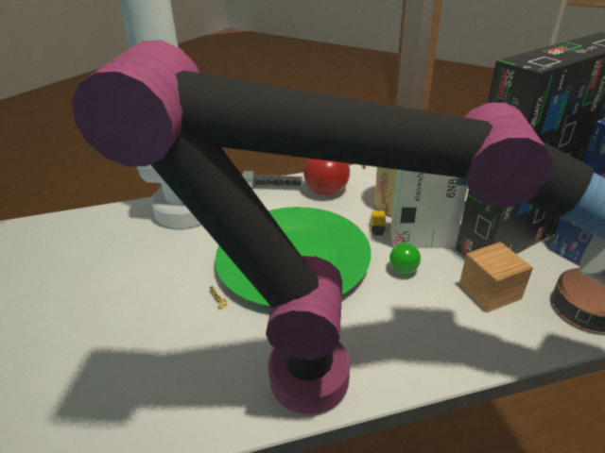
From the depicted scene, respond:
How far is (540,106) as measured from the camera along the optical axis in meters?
0.50

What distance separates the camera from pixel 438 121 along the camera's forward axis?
0.36 m

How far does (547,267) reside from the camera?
2.069 feet

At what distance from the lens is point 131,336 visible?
55.8 cm

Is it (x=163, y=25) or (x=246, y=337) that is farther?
(x=163, y=25)

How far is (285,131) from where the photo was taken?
1.070 feet

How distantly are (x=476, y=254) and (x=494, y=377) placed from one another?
0.501ft

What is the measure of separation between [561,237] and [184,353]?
531 mm

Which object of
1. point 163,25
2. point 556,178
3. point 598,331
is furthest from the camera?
point 163,25

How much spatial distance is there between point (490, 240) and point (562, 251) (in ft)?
0.42

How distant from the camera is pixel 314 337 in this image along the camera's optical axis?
401mm

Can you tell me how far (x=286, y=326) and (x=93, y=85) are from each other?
0.24 metres

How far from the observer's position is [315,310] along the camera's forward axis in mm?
385

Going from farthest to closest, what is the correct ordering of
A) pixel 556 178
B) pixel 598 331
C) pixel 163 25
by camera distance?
pixel 163 25, pixel 598 331, pixel 556 178

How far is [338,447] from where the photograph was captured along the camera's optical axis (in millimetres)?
1149

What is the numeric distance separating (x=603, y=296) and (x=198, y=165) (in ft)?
1.63

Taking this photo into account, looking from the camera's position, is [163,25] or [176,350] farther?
[163,25]

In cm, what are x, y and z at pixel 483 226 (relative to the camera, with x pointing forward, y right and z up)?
(60.4, 24.2, 0.1)

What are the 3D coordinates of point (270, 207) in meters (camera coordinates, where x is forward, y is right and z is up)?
(0.777, -0.055, 0.033)

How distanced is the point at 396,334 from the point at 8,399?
442 mm

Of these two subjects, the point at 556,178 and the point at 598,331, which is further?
the point at 598,331

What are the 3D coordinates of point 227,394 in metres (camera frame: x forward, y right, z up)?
(0.488, -0.081, -0.182)

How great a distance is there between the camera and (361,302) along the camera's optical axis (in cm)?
59.0
